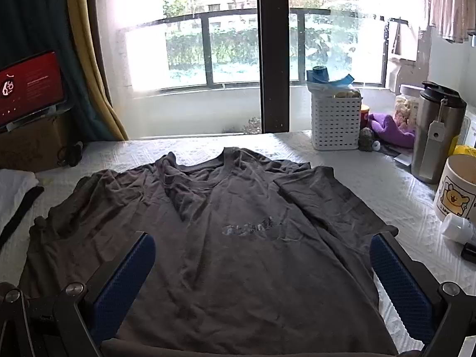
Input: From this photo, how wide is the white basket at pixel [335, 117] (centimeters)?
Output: 9.9 cm
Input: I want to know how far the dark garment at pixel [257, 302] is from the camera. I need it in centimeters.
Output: 23.7 cm
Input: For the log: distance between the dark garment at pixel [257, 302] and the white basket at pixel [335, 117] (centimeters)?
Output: 37.0 cm
